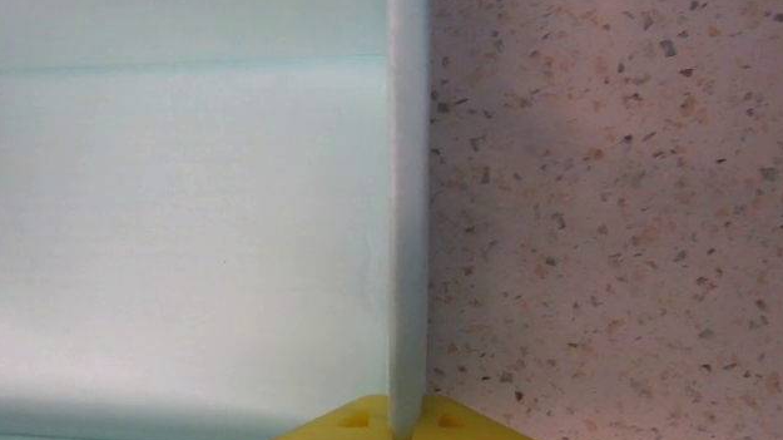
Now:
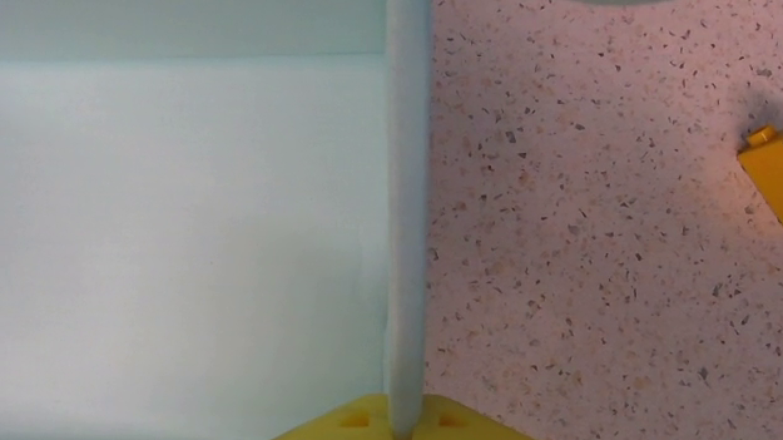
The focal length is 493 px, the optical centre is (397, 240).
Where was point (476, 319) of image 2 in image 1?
[620, 303]
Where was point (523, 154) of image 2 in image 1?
[687, 72]
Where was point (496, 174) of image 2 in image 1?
[647, 105]
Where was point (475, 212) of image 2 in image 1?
[616, 160]
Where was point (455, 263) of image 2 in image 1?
[589, 232]
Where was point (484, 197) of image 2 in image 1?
[628, 139]
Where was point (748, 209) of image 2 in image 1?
out of view
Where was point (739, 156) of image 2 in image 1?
out of view
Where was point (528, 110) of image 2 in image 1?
[694, 5]
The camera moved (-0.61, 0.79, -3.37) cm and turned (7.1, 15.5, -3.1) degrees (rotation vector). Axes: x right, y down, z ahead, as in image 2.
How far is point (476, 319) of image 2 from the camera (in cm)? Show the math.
In image 1: (620, 303)
Lens distortion: small
With the camera's turn undone = (620, 303) rotated by (-7.1, -15.5, 3.1) degrees = (472, 367)
Disparity in y = 367 - 319 = 48 px
Pixels from centre = 367 - 240 = 127 px
Depth = (focal length * move down - pixels from centre * move ahead) / disparity = (493 * 0.79 - 127 * (-3.37)) / 48 = (389.47 - (-427.99)) / 48 = 817.46 / 48 = 17.0 cm
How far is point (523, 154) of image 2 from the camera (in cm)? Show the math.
In image 1: (687, 72)
Lens distortion: small
With the camera's turn undone = (687, 72) rotated by (-7.1, -15.5, 3.1) degrees = (529, 162)
Disparity in y = 162 - 154 = 8 px, too small to triangulate
Estimated depth ~ 17.7 cm
